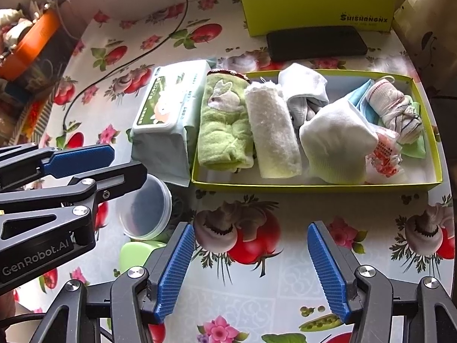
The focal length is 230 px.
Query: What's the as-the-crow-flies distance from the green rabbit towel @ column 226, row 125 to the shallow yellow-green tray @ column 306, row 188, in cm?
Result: roughly 10.7 cm
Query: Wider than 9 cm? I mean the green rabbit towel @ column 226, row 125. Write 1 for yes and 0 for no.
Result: 0
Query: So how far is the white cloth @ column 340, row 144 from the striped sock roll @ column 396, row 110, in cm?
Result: Straight line: 8.8 cm.
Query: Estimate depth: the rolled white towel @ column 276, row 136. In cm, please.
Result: Somewhere near 23.2 cm.
